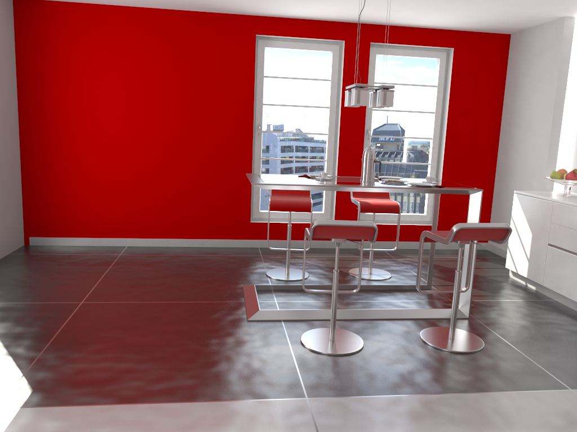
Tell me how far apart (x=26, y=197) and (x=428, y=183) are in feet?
14.0

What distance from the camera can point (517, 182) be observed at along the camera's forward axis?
224 inches

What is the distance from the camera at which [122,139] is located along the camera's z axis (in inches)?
216

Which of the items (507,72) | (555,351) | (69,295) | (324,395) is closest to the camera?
(324,395)

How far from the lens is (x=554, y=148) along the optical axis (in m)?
5.16

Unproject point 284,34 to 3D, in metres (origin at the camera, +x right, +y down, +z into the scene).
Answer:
(-0.05, -2.02, 5.53)

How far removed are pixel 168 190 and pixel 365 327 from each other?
303 cm

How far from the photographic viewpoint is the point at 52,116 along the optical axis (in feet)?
17.6

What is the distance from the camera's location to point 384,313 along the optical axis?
3.78 metres

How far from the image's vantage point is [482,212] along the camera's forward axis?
620 cm

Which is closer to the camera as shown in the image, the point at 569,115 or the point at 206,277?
the point at 206,277

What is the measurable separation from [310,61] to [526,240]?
3.01 meters

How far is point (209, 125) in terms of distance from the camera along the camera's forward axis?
18.3 feet

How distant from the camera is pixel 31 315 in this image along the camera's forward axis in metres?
3.54

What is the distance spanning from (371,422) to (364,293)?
198 centimetres

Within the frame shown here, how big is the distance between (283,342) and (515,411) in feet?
4.61

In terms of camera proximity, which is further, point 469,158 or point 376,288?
point 469,158

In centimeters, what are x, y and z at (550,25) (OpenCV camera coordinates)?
(271, -197, 517)

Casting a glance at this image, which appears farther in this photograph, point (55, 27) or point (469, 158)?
point (469, 158)

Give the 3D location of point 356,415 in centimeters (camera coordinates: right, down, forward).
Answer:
(33, 98, 244)

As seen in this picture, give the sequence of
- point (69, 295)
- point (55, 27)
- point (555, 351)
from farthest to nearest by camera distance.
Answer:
1. point (55, 27)
2. point (69, 295)
3. point (555, 351)

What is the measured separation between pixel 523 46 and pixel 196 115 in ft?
12.3

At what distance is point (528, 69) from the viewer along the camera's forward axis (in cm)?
551
